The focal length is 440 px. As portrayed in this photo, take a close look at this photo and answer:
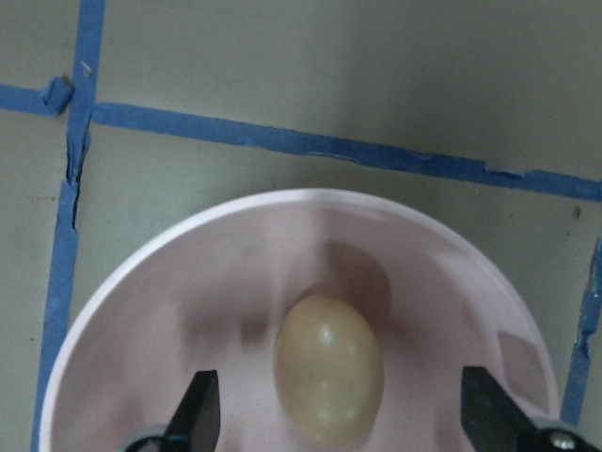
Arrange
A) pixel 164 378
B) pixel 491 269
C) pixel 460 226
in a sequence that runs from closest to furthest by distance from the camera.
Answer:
pixel 491 269, pixel 164 378, pixel 460 226

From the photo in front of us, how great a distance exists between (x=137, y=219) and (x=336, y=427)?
113 millimetres

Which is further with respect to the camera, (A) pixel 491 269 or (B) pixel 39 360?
(B) pixel 39 360

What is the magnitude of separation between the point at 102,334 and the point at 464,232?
0.488ft

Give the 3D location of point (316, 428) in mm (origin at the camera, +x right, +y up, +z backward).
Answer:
(4, -74, -158)

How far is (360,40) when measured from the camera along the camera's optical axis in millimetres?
183

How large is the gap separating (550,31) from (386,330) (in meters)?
0.15

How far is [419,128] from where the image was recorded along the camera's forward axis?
0.616ft

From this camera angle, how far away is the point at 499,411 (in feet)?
0.39

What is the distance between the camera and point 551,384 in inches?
5.23

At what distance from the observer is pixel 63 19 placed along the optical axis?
0.17 m

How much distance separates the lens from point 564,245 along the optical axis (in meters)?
0.20

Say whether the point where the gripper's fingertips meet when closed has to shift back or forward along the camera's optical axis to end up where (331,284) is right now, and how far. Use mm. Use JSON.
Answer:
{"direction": "forward", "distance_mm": 22}

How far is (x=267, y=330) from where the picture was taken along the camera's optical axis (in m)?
0.18

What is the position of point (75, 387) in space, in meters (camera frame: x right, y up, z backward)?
(-0.067, -0.048, -0.127)

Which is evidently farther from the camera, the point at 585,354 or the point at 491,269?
the point at 585,354

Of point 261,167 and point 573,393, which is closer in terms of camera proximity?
point 261,167

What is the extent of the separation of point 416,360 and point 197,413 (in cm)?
9.8

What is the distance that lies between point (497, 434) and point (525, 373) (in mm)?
28

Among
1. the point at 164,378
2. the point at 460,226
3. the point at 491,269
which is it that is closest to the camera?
the point at 491,269

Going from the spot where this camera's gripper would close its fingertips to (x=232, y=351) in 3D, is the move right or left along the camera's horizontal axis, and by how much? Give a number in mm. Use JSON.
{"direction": "left", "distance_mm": 42}

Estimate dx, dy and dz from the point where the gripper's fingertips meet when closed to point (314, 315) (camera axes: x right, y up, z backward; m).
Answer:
(-0.008, 0.024, -0.004)

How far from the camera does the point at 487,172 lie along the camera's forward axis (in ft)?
0.63

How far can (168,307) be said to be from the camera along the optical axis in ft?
0.54

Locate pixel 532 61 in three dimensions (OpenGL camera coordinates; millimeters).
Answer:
(99, 71, -189)

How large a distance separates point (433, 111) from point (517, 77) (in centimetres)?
4.1

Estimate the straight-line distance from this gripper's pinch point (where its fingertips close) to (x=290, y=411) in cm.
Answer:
2.1
